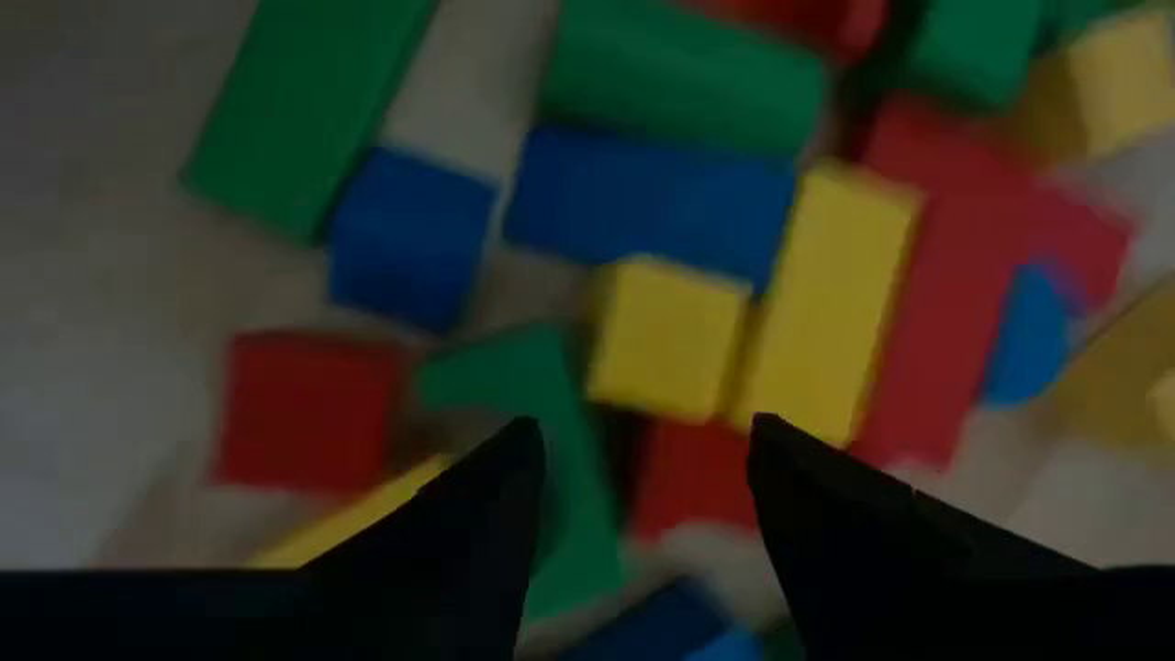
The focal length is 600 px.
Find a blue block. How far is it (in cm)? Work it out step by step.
Pixel: (410, 228)
Endpoints: (385, 313), (430, 164)
Size in the image = √((430 − 385)² + (313 − 164)²) = 156 px
Actual size ≈ 3.8 cm
Depth = focal length × actual size ÷ size in the image = 600 × 3.8 ÷ 156 = 14.6 cm
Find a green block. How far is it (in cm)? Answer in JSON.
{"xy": [324, 56], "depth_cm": 12.9}
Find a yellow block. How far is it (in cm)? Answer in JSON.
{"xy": [817, 333], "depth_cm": 13.8}
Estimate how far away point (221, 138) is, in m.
0.129
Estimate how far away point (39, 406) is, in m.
0.137
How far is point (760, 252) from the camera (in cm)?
14.4
